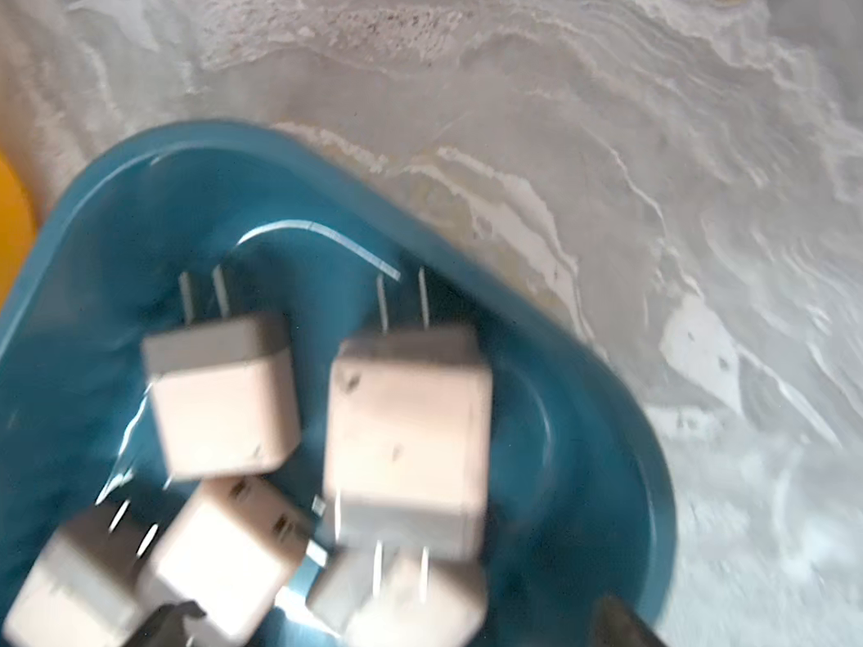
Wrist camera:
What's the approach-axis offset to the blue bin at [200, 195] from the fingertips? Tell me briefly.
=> 9.2 cm forward.
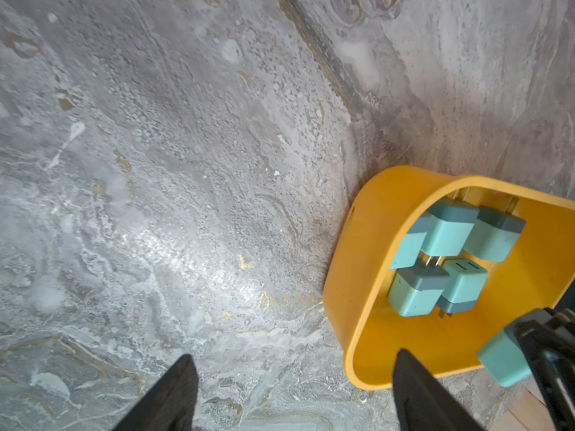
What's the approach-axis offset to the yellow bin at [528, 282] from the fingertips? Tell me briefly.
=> 15.2 cm forward.
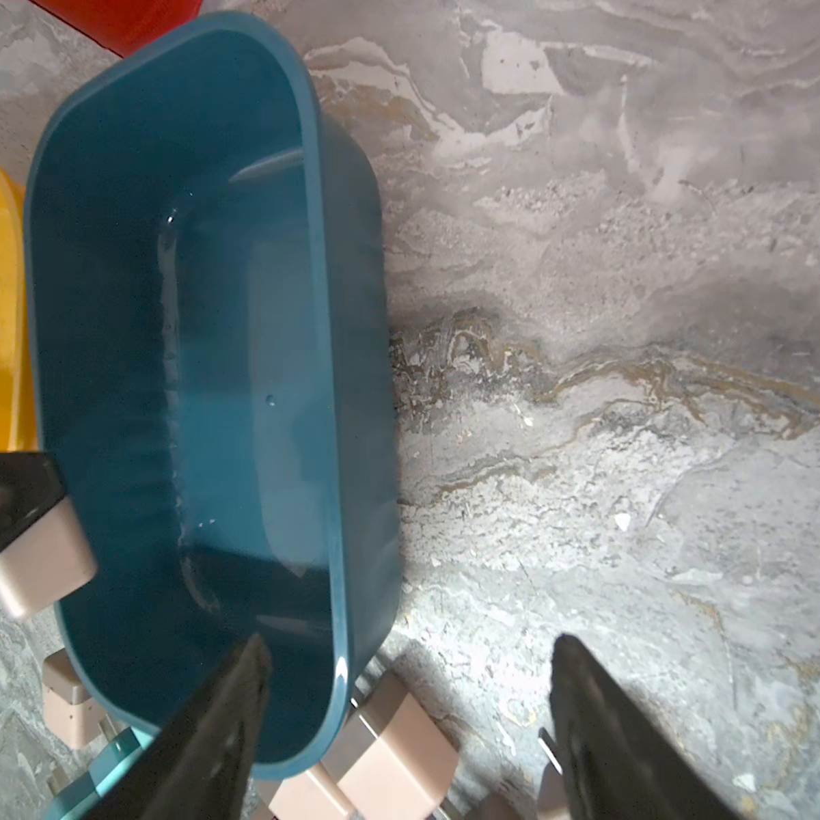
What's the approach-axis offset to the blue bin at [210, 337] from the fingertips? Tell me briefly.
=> 17.2 cm forward.
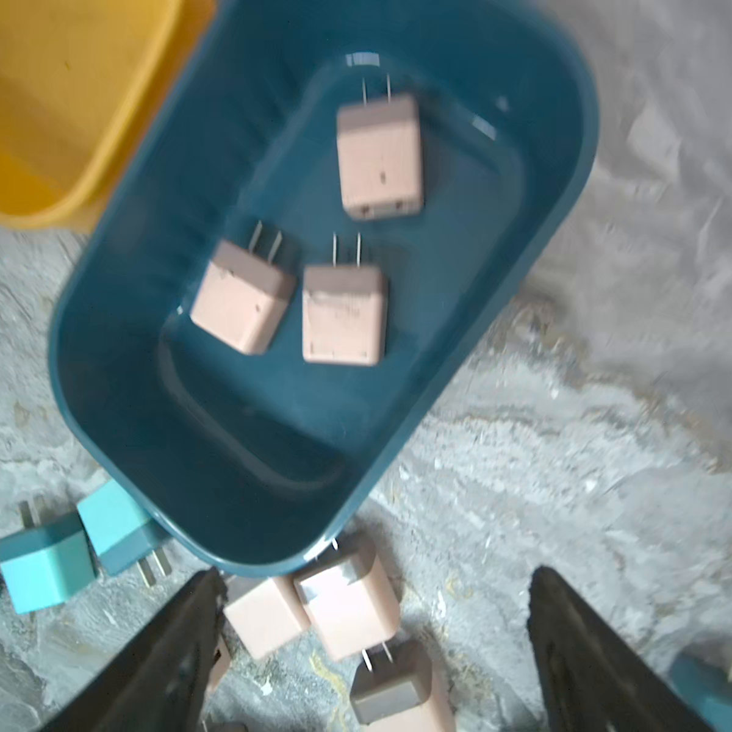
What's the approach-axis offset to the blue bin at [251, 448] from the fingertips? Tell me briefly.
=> 13.7 cm forward.
